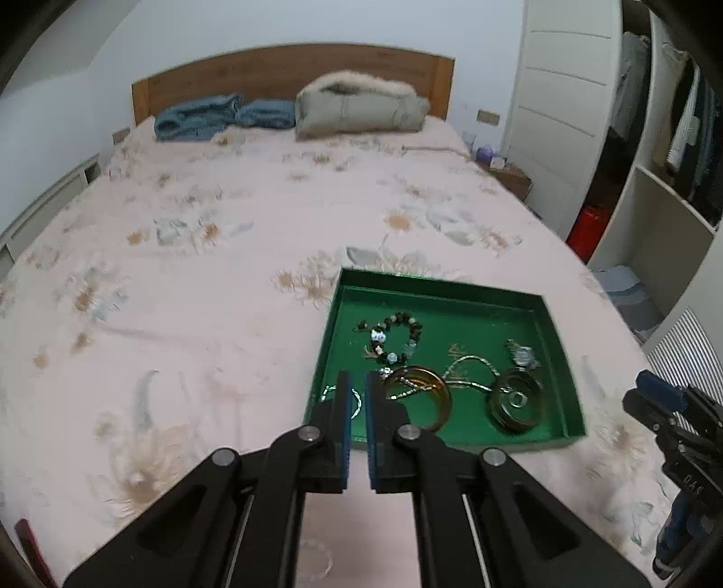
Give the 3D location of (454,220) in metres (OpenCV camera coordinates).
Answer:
(0.205, -0.180, 0.548)

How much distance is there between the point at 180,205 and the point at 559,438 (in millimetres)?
822

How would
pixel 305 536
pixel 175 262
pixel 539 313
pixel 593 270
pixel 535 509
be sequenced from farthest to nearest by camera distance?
pixel 593 270 > pixel 175 262 > pixel 539 313 > pixel 305 536 > pixel 535 509

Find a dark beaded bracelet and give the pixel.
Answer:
(398, 337)

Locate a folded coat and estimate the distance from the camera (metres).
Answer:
(362, 109), 0.873 metres

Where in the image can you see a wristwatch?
[522,353]

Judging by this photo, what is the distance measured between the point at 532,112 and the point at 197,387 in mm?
1935

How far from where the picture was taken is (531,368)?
29.1cm

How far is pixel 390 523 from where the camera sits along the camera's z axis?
0.182 metres

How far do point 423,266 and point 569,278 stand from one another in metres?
0.330

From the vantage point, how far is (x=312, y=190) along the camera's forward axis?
60.3 cm

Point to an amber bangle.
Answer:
[441, 394]

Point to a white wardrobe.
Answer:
(565,91)

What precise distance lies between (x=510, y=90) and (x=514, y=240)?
5.043ft

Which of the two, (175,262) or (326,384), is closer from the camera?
(326,384)

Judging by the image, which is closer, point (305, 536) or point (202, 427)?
point (305, 536)

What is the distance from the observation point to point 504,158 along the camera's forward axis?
1.363 metres

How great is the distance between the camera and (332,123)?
2.912 ft

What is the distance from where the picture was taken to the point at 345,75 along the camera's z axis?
0.896m

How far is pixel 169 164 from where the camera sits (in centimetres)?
80.8

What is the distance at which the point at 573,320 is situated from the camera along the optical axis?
359 mm

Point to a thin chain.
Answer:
[471, 357]

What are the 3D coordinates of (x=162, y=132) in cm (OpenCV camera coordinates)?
(-88.6, -78.1, 84.2)
